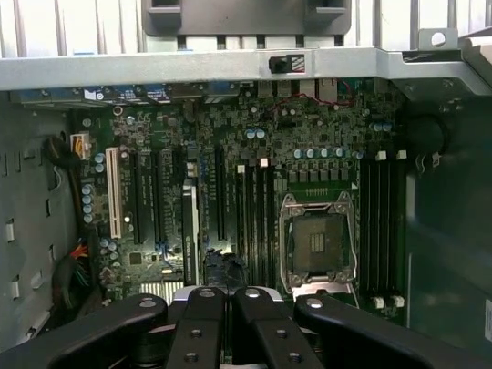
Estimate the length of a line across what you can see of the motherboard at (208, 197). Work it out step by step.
Physical size ≈ 32.2 cm
Opposite edges: (82, 196), (404, 200)
Size in pixels = √((404 - 82)² + (200 - 196)²) = 322 px
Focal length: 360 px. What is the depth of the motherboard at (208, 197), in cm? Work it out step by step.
Distance = focal length · physical size / size in pixels = 360 · 32.2 / 322 = 36.0 cm
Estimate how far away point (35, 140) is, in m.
0.275
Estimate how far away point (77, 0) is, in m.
0.358
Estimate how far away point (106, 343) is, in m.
0.086
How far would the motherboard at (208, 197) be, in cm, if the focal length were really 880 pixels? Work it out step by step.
Distance = focal length · physical size / size in pixels = 880 · 32.2 / 322 = 88.0 cm
